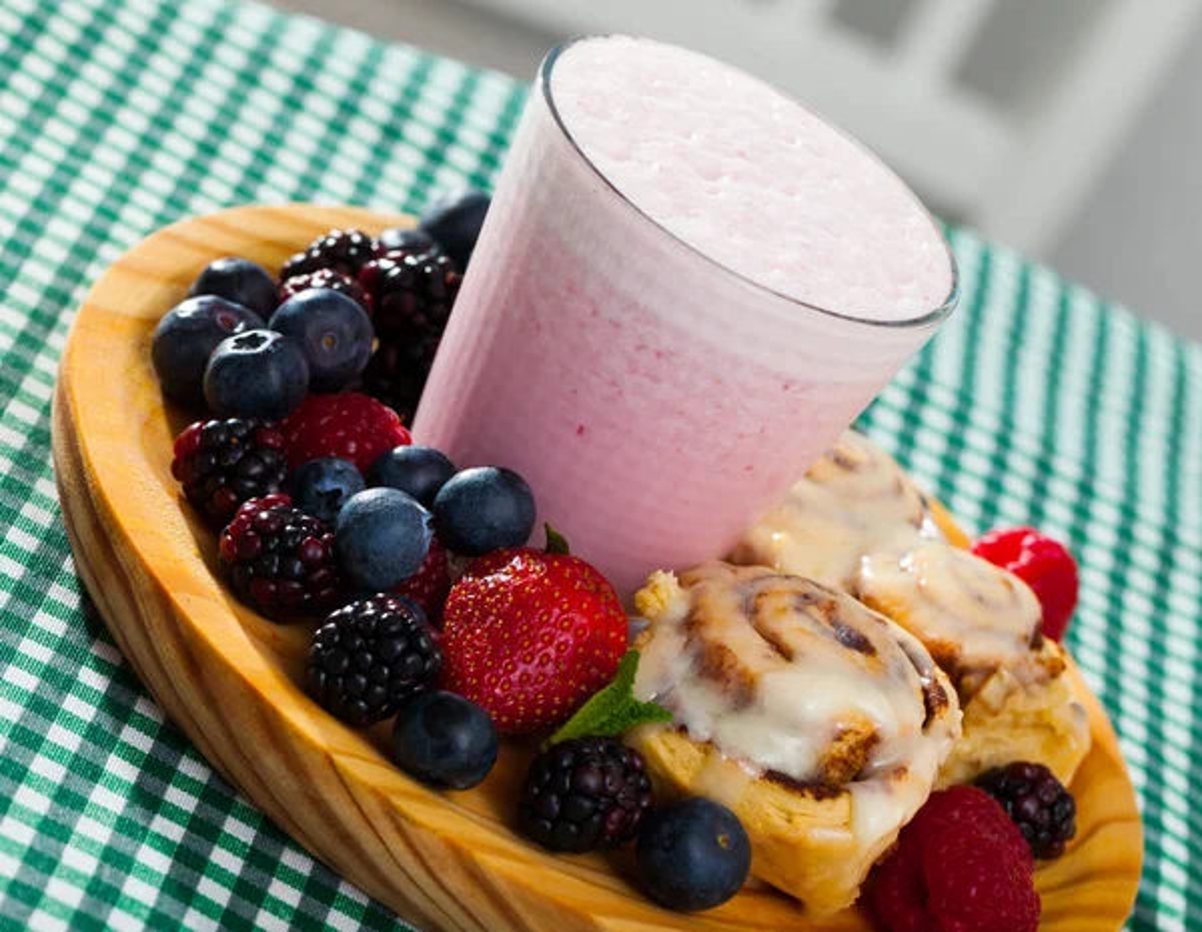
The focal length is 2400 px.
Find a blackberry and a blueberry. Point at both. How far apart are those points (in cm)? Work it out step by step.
Blackberry: at (585, 796), depth ≈ 36.5 cm
Blueberry: at (694, 854), depth ≈ 36.3 cm
Gap in the image plane ≈ 1.8 cm
Depth gap = 36.5 - 36.3 = 0.2 cm
Total distance = √(gap in the image plane² + depth gap²) = √(1.8² + 0.2²) = 1.8 cm
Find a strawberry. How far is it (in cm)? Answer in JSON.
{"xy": [531, 636], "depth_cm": 37.9}
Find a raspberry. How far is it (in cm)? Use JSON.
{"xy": [341, 429], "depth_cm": 40.9}
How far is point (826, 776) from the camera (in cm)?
37.9
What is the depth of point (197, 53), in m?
0.559
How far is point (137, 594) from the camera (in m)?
0.369
